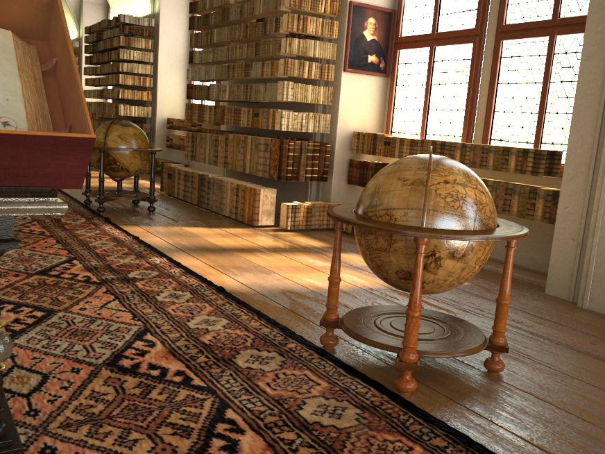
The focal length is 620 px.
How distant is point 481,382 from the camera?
3.91m

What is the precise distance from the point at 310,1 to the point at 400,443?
7036 mm

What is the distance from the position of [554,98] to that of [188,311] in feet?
16.5

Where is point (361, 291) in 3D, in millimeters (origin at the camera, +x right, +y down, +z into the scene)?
(558, 613, 5876)

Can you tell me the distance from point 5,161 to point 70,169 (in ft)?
0.70

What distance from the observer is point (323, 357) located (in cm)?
405

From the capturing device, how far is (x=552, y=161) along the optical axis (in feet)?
22.5

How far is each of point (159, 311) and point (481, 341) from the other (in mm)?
2370

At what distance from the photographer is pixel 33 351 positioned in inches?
147

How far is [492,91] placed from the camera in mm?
7896

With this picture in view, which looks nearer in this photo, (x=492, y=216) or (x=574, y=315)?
(x=492, y=216)

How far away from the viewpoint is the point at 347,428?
122 inches

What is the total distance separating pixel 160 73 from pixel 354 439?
14081mm

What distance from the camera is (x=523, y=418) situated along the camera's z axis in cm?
344

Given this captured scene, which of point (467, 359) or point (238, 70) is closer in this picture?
point (467, 359)

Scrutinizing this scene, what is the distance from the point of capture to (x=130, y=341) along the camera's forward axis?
158 inches

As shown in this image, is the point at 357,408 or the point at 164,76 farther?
the point at 164,76

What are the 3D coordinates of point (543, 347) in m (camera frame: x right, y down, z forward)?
(1.82, 0.91, 4.67)

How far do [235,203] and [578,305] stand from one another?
507 centimetres

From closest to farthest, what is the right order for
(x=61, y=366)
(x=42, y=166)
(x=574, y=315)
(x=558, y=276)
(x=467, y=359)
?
(x=42, y=166), (x=61, y=366), (x=467, y=359), (x=574, y=315), (x=558, y=276)

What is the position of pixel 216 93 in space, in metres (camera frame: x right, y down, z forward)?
(-1.47, -2.28, 10.51)

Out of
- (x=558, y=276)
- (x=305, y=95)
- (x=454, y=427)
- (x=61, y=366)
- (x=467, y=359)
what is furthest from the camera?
(x=305, y=95)

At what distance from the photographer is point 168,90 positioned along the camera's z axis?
15.8m
